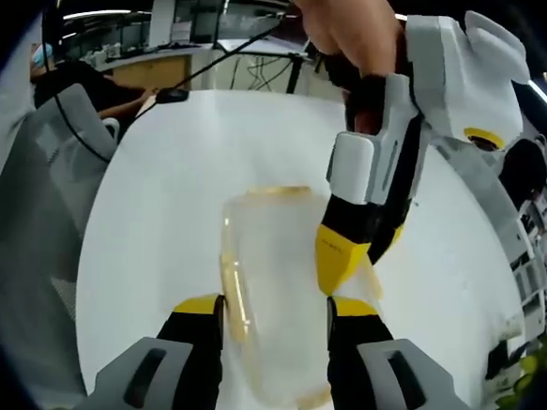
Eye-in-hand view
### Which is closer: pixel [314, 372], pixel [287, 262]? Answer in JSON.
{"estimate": "pixel [314, 372]"}

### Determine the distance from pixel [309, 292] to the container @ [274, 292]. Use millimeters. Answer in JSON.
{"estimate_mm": 38}

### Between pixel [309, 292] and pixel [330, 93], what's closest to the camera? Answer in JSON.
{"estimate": "pixel [309, 292]"}

